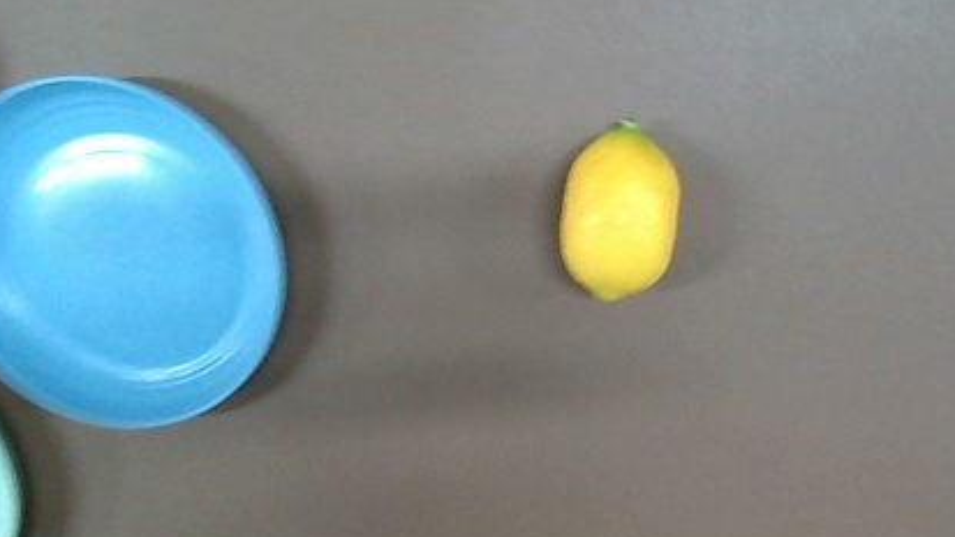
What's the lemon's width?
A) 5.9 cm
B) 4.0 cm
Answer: A)
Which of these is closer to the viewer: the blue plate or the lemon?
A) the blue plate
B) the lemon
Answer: B)
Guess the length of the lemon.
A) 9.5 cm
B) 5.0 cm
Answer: A)
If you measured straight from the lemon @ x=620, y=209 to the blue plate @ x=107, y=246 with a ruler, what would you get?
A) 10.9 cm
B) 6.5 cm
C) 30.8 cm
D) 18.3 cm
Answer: C)
